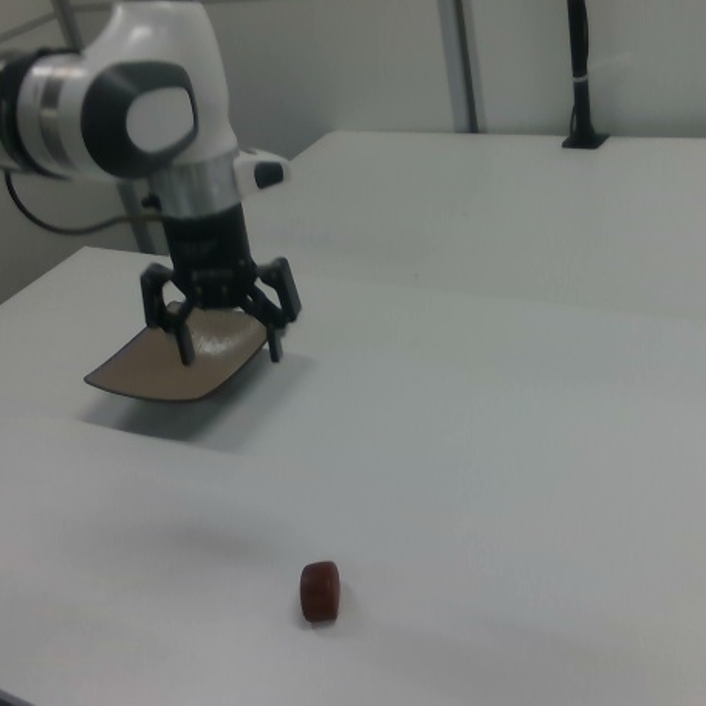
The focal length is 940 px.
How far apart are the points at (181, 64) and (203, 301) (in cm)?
23.5
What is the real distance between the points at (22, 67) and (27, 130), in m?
0.061
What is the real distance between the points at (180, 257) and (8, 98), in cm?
20.0
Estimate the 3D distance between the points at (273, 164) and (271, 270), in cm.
9.8
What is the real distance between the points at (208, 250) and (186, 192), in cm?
5.9
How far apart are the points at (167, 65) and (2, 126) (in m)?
0.141
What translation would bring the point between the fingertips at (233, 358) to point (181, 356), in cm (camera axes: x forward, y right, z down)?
-0.7, -5.0, -0.2
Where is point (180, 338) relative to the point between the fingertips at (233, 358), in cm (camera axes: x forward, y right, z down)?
-1.7, -5.0, -2.0
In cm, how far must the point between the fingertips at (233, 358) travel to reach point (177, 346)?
5.7
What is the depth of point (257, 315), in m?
0.910
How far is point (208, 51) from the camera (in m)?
0.794
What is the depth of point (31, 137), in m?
0.741
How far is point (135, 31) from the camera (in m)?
0.751
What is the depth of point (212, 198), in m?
0.833
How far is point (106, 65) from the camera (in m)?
0.724
